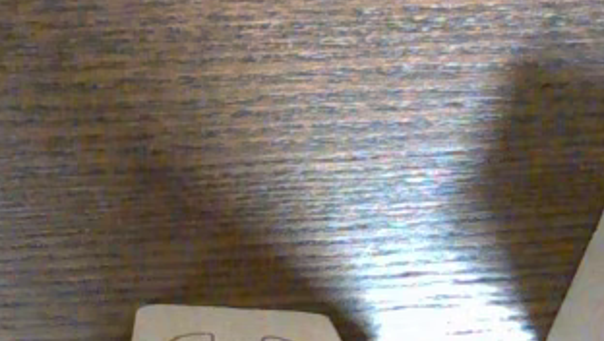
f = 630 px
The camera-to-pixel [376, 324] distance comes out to 105 millimeters.
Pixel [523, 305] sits 109 millimeters from the camera.
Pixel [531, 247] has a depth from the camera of 108 millimeters.
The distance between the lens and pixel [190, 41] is 93 millimeters.
